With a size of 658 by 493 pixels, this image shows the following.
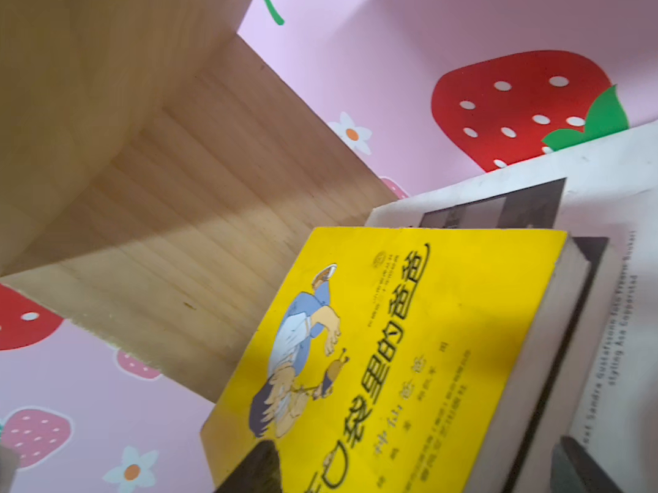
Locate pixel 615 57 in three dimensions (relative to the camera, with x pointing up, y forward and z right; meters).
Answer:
(0.136, 0.272, 0.218)

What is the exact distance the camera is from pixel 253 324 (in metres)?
0.313

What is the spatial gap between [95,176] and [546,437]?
0.271 metres

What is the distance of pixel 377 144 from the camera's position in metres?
0.512

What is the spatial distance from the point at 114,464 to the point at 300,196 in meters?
0.505

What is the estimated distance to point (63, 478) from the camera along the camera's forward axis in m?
0.618

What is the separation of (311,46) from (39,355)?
0.508 m

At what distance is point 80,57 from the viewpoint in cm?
14.3

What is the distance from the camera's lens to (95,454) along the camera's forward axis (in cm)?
63.5

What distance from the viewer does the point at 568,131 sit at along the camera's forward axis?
1.119ft

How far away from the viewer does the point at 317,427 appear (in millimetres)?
182

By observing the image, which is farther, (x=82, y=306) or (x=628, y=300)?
(x=82, y=306)

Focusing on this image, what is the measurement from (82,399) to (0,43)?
62.5 cm

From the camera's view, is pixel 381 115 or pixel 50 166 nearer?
pixel 50 166

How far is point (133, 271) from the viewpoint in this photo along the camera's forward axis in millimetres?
286

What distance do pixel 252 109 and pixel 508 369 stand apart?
0.878ft

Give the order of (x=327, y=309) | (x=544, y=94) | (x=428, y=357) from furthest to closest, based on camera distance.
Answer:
1. (x=544, y=94)
2. (x=327, y=309)
3. (x=428, y=357)

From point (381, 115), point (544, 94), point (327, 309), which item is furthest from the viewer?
point (381, 115)

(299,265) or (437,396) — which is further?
(299,265)

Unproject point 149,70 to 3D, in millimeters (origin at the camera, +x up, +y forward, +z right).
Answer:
(76, 207, -79)

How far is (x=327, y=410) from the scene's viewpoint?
0.182 metres

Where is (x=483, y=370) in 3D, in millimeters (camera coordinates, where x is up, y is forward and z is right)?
(-37, 125, 49)

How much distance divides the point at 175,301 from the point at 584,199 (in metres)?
0.249
